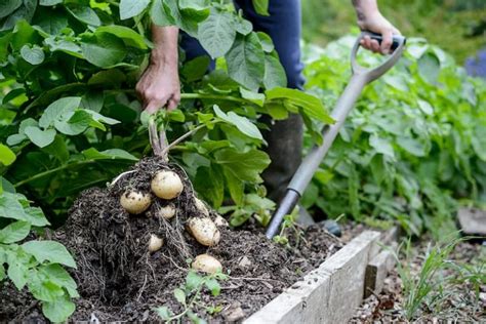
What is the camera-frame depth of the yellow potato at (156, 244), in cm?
169.1
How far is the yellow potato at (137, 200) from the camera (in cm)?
169.3
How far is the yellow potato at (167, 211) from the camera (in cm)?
171.3
